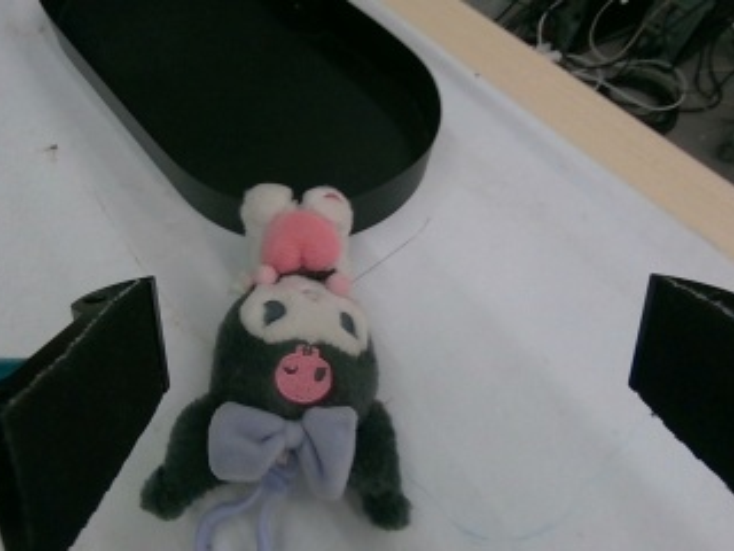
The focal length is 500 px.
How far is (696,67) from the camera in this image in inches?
56.80

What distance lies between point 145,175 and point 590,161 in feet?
0.823

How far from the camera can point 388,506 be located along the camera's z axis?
176 millimetres

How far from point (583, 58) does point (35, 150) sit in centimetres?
148.4

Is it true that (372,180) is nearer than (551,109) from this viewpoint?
Yes

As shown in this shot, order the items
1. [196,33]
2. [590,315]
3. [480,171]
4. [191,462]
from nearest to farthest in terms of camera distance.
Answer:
[191,462] < [590,315] < [480,171] < [196,33]

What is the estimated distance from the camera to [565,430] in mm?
211

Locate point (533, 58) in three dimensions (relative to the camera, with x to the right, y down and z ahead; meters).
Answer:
(0.124, -0.163, 0.378)

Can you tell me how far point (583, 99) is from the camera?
0.355 meters

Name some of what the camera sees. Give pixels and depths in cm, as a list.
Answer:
- lilac bow (283,441): 15.6 cm
- toy (287,398): 16.0 cm

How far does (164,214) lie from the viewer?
0.818 ft

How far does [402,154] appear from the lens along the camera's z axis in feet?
0.928

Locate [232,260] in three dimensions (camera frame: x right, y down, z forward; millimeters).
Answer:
(-65, -7, 239)

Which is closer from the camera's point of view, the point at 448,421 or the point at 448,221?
the point at 448,421

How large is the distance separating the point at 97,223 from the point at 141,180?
3.3cm

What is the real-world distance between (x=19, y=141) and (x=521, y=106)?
31.0 centimetres

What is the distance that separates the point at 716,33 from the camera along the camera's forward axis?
1419 mm

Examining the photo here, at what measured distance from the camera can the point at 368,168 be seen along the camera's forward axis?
27.6 cm
